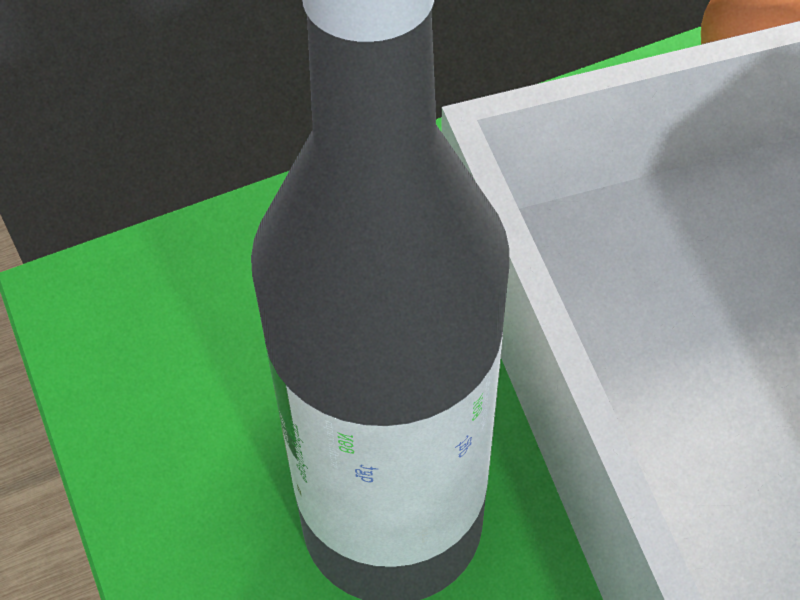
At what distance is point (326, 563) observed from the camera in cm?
47.8

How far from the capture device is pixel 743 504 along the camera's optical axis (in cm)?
50.6

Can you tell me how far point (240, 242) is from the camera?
59.2cm

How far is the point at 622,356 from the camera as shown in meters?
0.548

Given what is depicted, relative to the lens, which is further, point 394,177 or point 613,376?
point 613,376

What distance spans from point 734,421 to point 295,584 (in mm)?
202

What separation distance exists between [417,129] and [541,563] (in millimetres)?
256

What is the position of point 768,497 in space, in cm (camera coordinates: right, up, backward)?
(15.5, -8.3, -50.8)

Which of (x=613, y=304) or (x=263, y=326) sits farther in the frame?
(x=613, y=304)

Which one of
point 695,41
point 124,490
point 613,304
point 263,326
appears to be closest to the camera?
point 263,326

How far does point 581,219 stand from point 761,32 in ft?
0.394

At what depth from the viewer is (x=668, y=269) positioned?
575 mm

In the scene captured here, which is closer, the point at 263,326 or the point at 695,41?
the point at 263,326

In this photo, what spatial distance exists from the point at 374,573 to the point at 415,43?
0.816 ft

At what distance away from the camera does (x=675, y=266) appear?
0.576 metres

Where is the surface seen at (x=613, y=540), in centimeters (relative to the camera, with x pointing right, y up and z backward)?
(8.0, -9.0, -45.1)

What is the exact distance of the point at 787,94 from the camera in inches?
23.18

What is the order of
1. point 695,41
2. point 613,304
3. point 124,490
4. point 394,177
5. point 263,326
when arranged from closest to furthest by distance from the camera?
1. point 394,177
2. point 263,326
3. point 124,490
4. point 613,304
5. point 695,41

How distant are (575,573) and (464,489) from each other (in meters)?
0.095

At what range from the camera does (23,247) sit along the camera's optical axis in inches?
41.94

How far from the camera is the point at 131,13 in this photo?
3.018 feet

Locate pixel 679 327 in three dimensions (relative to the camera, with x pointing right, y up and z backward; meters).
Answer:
(0.129, -0.013, -0.556)

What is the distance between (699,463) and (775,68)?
19.3cm
